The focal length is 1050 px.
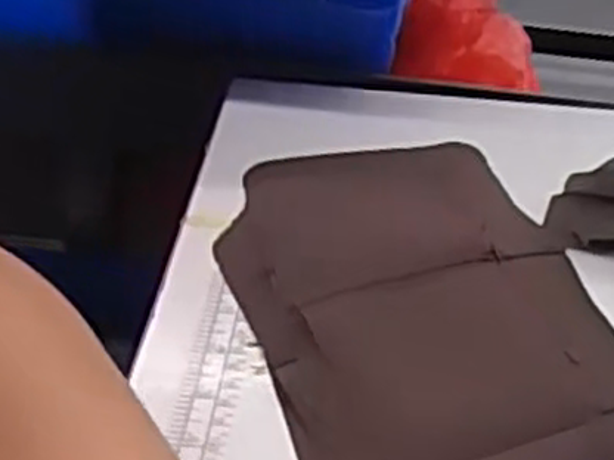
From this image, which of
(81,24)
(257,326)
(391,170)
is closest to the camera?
(257,326)

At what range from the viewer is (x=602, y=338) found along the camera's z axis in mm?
441

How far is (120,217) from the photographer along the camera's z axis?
2.616ft

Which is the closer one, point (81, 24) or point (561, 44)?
point (81, 24)

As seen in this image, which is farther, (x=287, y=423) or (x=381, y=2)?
(x=381, y=2)

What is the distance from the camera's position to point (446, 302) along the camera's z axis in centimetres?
44.4

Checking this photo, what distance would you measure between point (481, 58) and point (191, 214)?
206mm

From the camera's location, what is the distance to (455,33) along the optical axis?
645mm

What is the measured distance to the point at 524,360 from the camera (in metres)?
0.415

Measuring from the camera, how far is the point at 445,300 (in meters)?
0.447

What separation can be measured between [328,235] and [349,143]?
9.8cm

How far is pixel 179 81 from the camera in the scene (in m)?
0.651

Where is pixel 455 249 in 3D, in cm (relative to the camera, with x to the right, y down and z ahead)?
(6.6, 0.9, 46.8)

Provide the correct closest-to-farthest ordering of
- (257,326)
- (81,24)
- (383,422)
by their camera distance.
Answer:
(383,422) < (257,326) < (81,24)

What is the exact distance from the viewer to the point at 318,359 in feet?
1.406

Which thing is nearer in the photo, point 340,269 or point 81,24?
point 340,269

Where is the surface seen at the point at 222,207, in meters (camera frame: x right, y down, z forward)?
(-0.040, -0.011, 0.523)

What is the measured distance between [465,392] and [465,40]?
29.5 cm

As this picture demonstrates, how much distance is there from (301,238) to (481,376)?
0.113 m

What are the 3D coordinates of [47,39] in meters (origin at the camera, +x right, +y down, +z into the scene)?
(-0.152, -0.113, 0.666)

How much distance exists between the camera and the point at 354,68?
631 millimetres

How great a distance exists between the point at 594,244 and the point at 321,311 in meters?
0.144

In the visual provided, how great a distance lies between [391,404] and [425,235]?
102 mm
